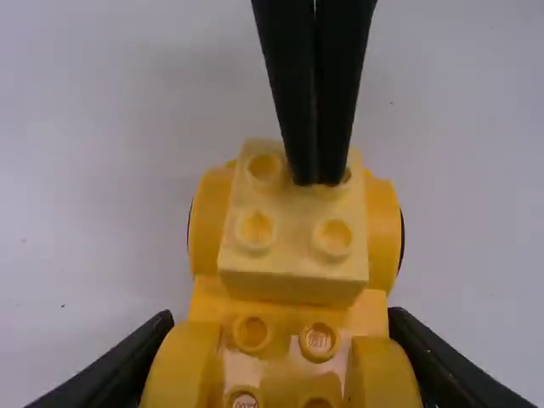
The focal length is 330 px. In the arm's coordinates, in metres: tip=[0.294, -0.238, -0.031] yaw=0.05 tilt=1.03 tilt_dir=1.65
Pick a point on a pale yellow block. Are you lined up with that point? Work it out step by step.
Pale yellow block: pixel (293, 270)
Going straight down, the gripper lands at: (280, 327)
Gap right in the picture ~ 0.004 m
Gap up in the picture ~ 0.004 m
Picture right, in the arm's axes = (cos(yaw), sin(yaw)) = (cos(0.05), sin(0.05)) = (0.999, 0.050)
Picture up, in the arm's axes = (-sin(yaw), cos(yaw)) = (-0.050, 0.999)
Move = gap right * picture right + gap up * picture up = 0.004 * (0.999, 0.050) + 0.004 * (-0.050, 0.999) = (0.004, 0.004) m
New position = tip + move = (0.294, -0.238) + (0.004, 0.004) = (0.298, -0.234) m
Length of the move = sqrt(0.004**2 + 0.004**2) = 0.006 m
Lined up (within 0.02 m)? 0.006 < 0.02, so yes
